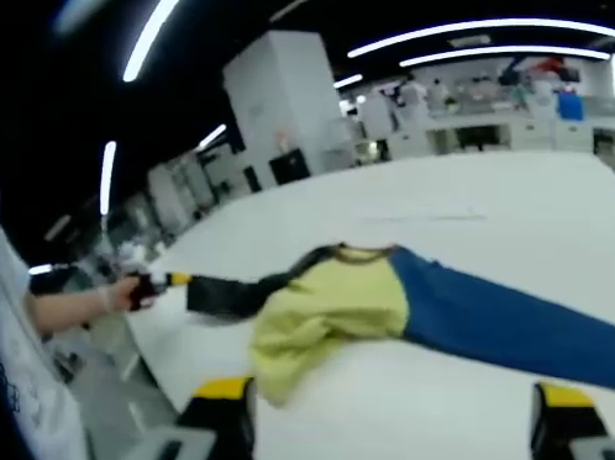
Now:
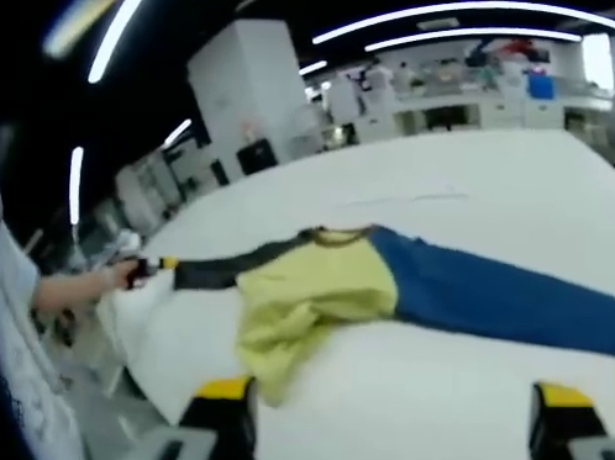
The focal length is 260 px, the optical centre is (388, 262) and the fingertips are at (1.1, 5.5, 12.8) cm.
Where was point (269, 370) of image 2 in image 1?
[275, 373]
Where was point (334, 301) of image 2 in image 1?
[346, 317]
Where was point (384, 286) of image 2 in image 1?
[397, 306]
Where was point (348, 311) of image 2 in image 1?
[358, 327]
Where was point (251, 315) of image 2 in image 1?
[267, 321]
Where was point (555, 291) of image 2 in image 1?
[564, 320]
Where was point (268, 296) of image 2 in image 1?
[285, 306]
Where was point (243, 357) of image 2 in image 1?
[254, 358]
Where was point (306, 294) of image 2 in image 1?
[322, 308]
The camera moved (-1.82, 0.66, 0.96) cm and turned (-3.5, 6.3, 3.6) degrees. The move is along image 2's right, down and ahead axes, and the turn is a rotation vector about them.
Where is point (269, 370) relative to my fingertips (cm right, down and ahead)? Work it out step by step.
Same point in image 1: (275, 373)
Lens distortion: too large to triangulate
Depth: about 23.8 cm
Right of the camera: about -12.5 cm
Down from the camera: about 11.5 cm
From the fingertips = (right, down, depth) - fingertips = (-12.5, 11.5, 23.8) - (1.1, 5.5, 12.8) = (-13.6, 6.0, 11.0) cm
Is that point where the fingertips would close? no
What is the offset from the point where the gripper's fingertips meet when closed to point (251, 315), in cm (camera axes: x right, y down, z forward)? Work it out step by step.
Same point in image 1: (267, 321)
Lens distortion: too large to triangulate
Depth: about 30.1 cm
Right of the camera: about -17.9 cm
Down from the camera: about 6.9 cm
From the fingertips = (right, down, depth) - fingertips = (-17.9, 6.9, 30.1) - (1.1, 5.5, 12.8) = (-19.0, 1.4, 17.3) cm
Is that point where the fingertips would close? no
